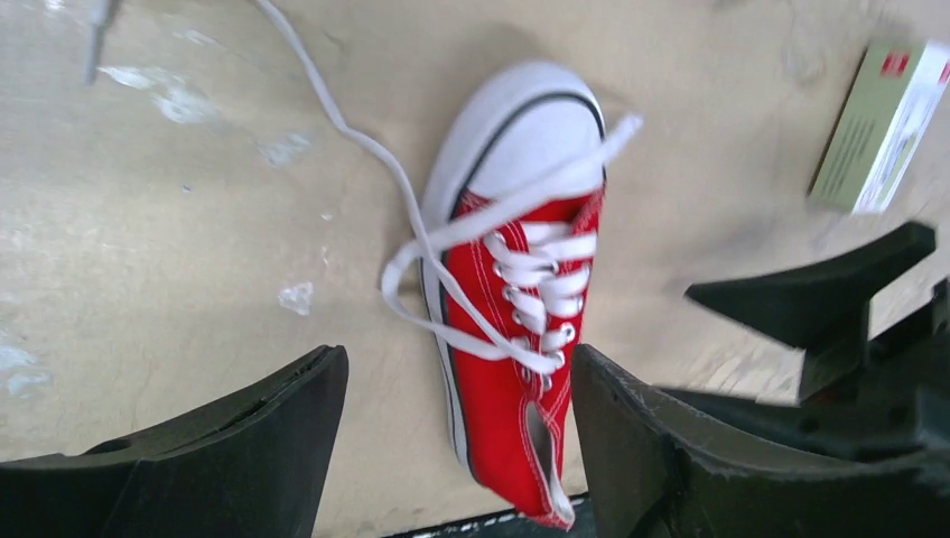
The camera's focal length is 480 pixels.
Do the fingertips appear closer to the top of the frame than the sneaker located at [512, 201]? No
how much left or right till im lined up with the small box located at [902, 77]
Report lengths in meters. 0.28 m right
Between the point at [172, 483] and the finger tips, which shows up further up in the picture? The finger tips
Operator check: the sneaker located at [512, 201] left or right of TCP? Right
